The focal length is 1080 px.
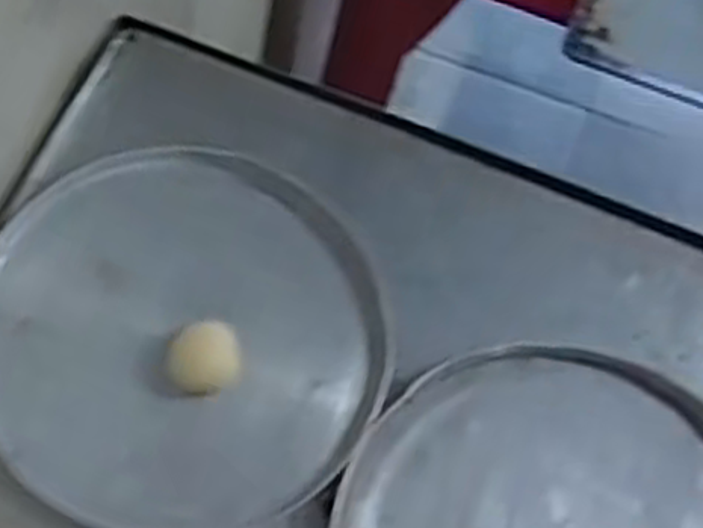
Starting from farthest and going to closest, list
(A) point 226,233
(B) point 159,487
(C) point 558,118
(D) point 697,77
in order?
1. (C) point 558,118
2. (D) point 697,77
3. (A) point 226,233
4. (B) point 159,487

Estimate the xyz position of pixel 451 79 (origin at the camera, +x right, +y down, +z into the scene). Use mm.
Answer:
(152, -292, 1798)

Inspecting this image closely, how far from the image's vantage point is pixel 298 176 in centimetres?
63.5

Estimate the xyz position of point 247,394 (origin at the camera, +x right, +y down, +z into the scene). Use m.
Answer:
(-0.058, 0.071, 0.585)

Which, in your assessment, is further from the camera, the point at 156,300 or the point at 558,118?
the point at 558,118

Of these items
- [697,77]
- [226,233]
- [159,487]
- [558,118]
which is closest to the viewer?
[159,487]

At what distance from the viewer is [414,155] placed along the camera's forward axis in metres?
0.650

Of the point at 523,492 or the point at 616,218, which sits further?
the point at 616,218

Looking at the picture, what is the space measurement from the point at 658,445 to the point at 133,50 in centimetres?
37.9

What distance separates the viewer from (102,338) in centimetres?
58.2

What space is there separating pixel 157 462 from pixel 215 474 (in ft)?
0.103

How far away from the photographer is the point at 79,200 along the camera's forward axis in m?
0.611

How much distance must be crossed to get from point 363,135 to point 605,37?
0.380 m

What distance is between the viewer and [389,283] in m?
0.614

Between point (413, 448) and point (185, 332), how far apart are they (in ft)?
0.454

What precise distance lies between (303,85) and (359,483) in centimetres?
24.5

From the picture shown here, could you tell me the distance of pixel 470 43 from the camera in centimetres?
176.4

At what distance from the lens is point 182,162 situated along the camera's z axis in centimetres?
63.0

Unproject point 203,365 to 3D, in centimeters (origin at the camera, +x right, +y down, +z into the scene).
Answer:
(-8.1, 5.5, 57.9)

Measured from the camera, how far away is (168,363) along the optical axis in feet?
1.915

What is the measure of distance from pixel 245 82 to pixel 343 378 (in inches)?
7.72

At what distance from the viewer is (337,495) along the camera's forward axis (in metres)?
0.567

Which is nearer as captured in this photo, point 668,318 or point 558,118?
point 668,318
